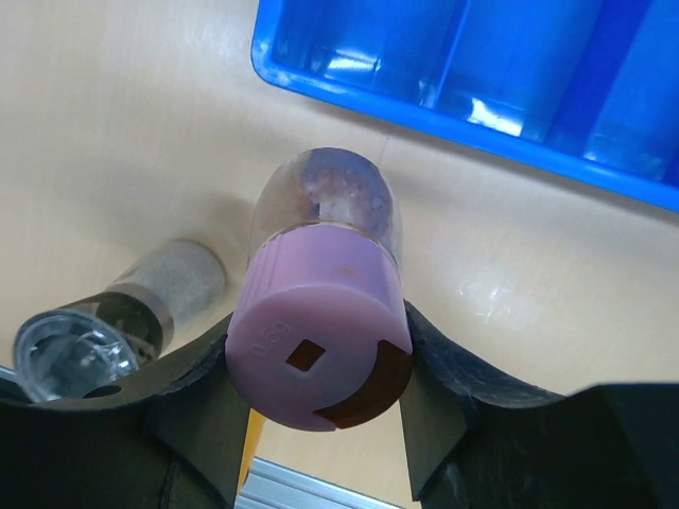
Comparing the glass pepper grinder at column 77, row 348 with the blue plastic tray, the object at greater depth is the blue plastic tray.
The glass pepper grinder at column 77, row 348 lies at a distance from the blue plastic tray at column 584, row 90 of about 29.8 centimeters.
